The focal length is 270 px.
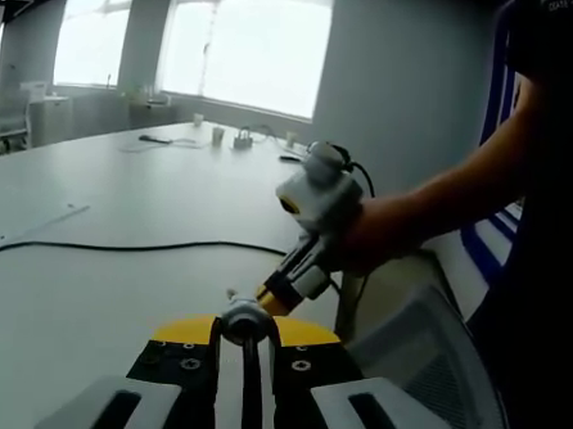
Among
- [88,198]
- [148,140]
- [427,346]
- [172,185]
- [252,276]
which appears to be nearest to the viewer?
[427,346]

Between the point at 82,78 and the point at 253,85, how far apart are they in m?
2.711

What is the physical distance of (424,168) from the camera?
7.253 feet

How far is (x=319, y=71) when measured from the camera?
7.219 ft

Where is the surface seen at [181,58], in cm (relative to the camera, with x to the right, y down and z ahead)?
(-108.5, -169.3, 243.1)

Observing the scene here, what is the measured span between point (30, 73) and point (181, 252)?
229.90 inches

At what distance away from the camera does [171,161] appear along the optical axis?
0.957 metres

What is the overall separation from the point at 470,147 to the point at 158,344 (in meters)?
2.690

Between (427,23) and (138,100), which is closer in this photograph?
(427,23)

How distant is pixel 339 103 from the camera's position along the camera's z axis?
7.256 ft

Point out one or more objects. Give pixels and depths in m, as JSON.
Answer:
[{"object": "gland", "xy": [247, 317], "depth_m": 0.118}]

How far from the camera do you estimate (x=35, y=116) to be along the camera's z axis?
2043 mm

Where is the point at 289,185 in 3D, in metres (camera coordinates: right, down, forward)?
(0.003, -0.030, 0.279)

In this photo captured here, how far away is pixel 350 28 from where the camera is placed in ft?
6.360

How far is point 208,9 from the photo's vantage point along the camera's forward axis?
2172 mm

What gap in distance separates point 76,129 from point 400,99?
255.5 cm

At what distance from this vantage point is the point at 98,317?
283mm

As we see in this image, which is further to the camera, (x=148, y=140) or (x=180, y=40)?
(x=180, y=40)
